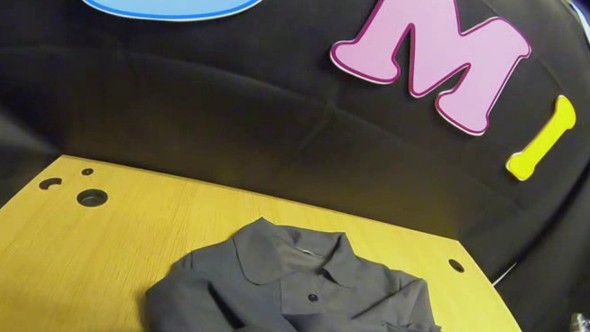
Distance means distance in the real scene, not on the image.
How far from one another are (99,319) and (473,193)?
0.767 m

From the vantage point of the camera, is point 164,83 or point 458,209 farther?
point 458,209

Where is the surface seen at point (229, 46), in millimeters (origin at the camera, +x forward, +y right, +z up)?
(380, -83, 200)

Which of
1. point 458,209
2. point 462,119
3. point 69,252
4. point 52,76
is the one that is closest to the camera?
point 69,252

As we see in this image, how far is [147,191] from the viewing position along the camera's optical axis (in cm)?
46.3

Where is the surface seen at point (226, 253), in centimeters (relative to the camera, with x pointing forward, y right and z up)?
(38.8, -9.7, -14.3)

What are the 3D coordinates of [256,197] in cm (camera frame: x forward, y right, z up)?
(57.0, -7.6, -7.0)

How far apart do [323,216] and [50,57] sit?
62.3cm

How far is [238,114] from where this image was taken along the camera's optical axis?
0.456m

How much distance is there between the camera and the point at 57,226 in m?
0.303

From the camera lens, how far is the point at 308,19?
1.212 feet

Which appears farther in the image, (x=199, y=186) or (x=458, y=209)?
(x=458, y=209)

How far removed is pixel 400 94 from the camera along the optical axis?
0.452m

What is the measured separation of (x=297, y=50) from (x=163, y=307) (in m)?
0.408

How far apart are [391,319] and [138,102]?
0.555 meters

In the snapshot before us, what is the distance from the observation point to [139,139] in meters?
0.464

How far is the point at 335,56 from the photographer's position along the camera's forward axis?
0.404 meters

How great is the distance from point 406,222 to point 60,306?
699 millimetres

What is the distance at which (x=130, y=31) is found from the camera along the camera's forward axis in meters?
0.332

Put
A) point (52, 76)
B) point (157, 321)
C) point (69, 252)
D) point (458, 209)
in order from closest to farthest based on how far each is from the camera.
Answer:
point (157, 321) → point (69, 252) → point (52, 76) → point (458, 209)

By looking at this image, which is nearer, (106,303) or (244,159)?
(106,303)

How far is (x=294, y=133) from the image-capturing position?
49.0cm

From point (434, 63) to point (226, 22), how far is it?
0.325m
